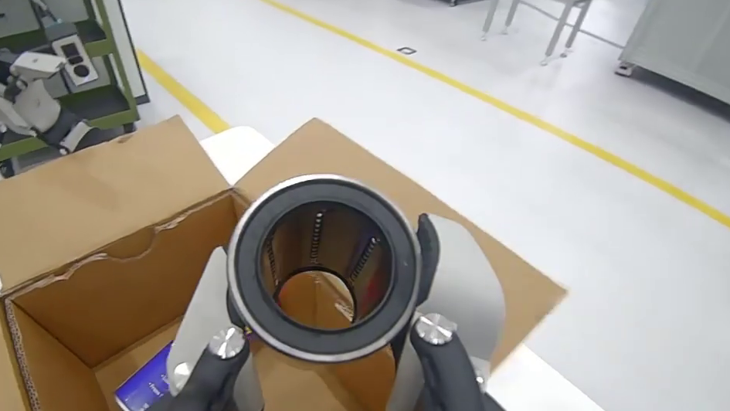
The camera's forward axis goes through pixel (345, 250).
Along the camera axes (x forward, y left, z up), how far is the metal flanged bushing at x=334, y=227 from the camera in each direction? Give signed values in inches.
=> 4.6, 0.0, 0.3
